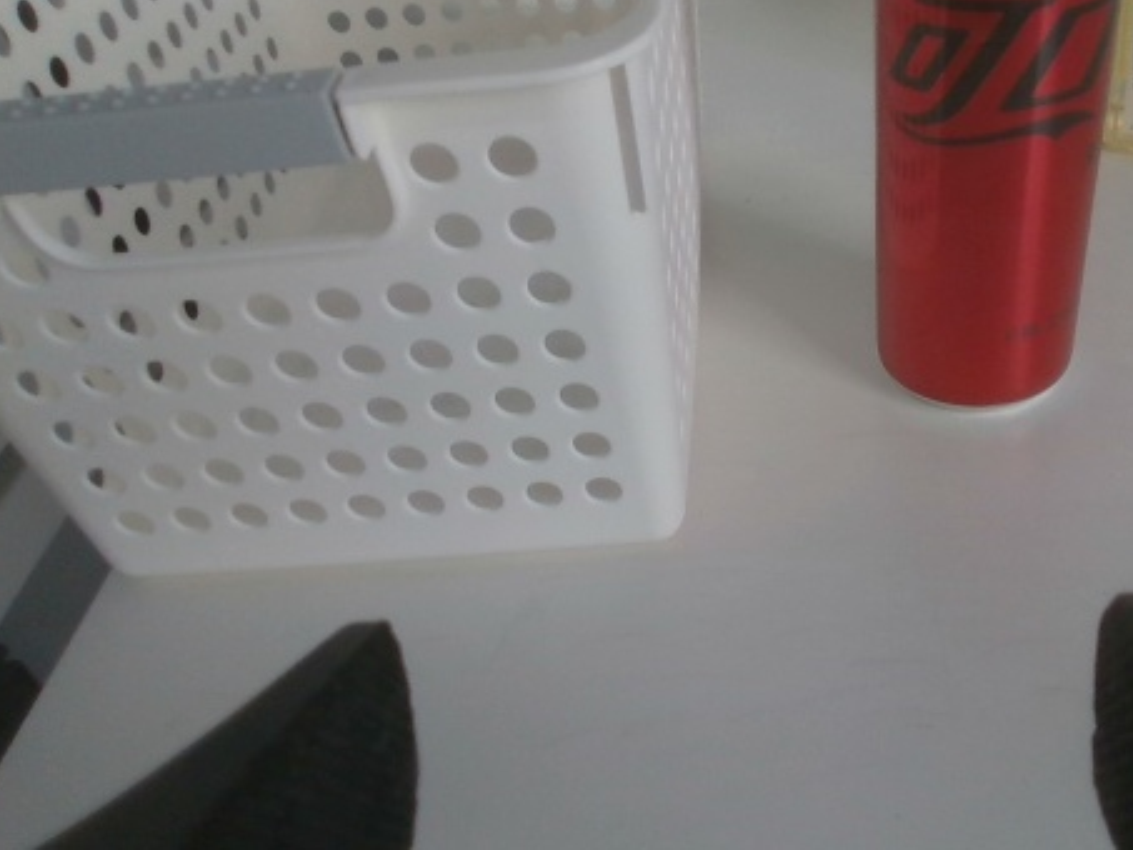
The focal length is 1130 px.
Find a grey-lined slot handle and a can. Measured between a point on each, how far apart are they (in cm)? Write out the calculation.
Grey-lined slot handle: pixel (151, 138), depth ≈ 20.8 cm
Can: pixel (989, 163), depth ≈ 26.7 cm
Difference across the image ≈ 16.7 cm
Depth difference = 26.7 - 20.8 = 5.9 cm
Distance = √(difference across the image² + depth difference²) = √(16.7² + 5.9²) = 17.7 cm
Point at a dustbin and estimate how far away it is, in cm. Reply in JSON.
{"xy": [376, 326], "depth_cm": 24.6}
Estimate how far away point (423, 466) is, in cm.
27.8
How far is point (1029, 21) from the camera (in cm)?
24.4
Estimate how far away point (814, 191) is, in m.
0.438
